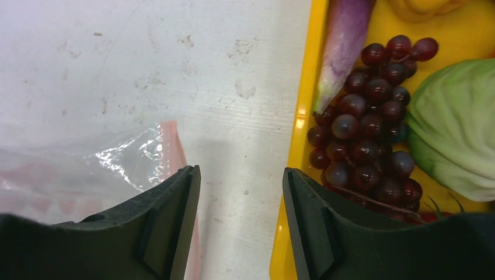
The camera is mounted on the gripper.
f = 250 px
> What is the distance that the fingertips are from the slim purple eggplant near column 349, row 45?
roughly 5.7 in
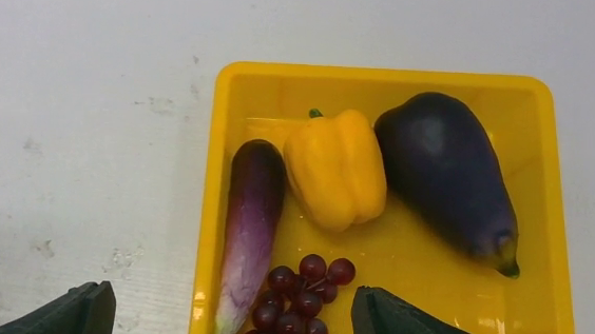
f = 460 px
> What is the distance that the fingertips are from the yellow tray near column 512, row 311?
roughly 11.2 in
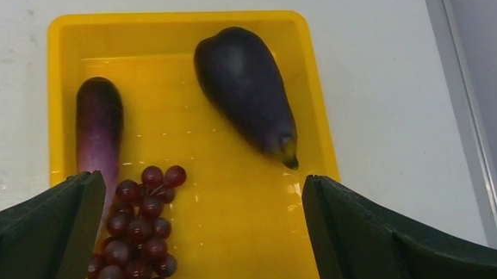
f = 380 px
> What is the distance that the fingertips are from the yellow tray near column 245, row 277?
roughly 9.5 in
